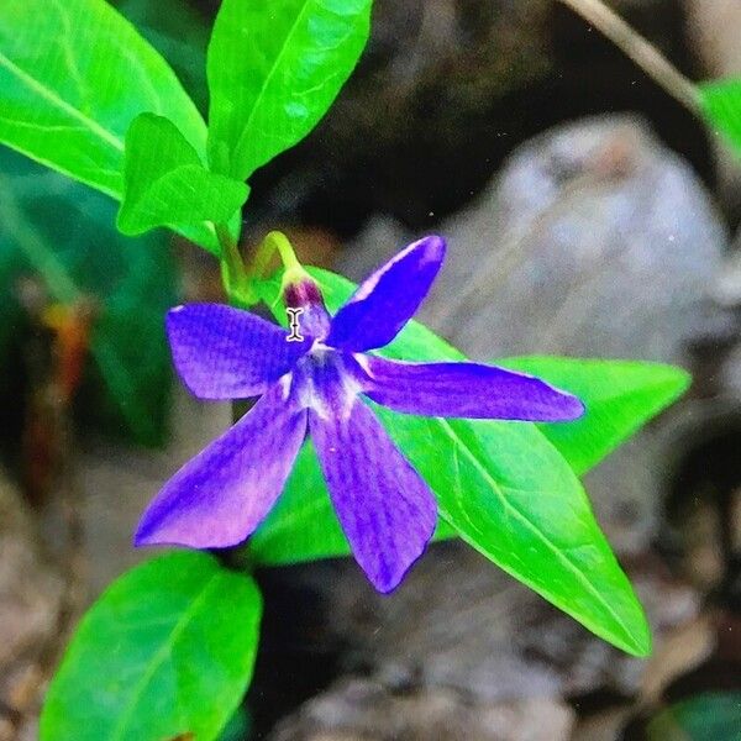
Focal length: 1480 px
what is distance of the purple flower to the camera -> It's roughly 0.131 m from the lens.
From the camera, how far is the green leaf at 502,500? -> Roughly 0.139 m from the viewpoint.
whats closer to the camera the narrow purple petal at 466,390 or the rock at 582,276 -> The narrow purple petal, by the look of it.
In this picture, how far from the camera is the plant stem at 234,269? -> It's 0.136 m away.
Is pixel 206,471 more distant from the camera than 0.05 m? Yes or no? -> yes
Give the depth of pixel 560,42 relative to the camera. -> Roughly 0.144 m from the viewpoint.
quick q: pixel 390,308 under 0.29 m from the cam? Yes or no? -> yes
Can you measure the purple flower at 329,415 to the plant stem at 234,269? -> 0.017 m or so.
